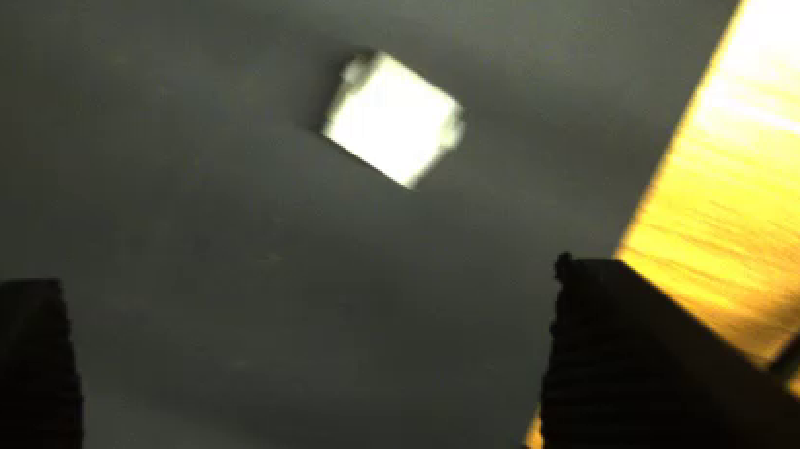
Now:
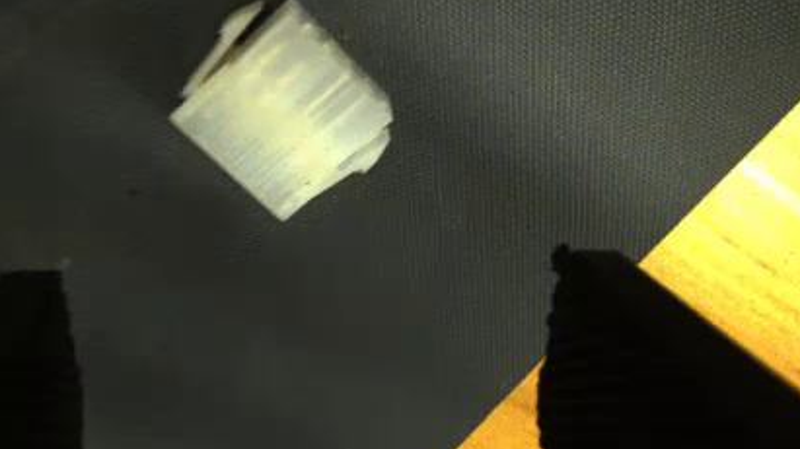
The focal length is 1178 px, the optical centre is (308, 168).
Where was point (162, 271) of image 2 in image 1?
[423, 329]
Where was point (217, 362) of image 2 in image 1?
[473, 393]
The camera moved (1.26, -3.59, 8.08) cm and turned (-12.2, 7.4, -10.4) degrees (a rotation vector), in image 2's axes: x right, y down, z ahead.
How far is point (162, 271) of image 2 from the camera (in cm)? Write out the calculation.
Match in image 1: (423, 329)
Lens distortion: small
Without the rotation = (423, 329) rotated by (12.2, -7.4, 10.4) degrees = (263, 82)
Parallax in y = 82 − 271 = -189 px
Pixels from centre = 82 − 168 = -86 px
Depth = (focal length × move down − pixels from centre × move ahead) / parallax = (1178 × (-3.59) − (-86) × 8.08) / (-189) = (-4229.02 − (-694.88)) / (-189) = -3534.14 / (-189) = 18.7 cm
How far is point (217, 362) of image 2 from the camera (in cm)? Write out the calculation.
Match in image 1: (473, 393)
Lens distortion: small
Without the rotation = (473, 393) rotated by (12.2, -7.4, 10.4) degrees = (299, 151)
Parallax in y = 151 − 362 = -211 px
Pixels from centre = 151 − 168 = -17 px
Depth = (focal length × move down − pixels from centre × move ahead) / parallax = (1178 × (-3.59) − (-17) × 8.08) / (-211) = (-4229.02 − (-137.36)) / (-211) = -4091.66 / (-211) = 19.4 cm
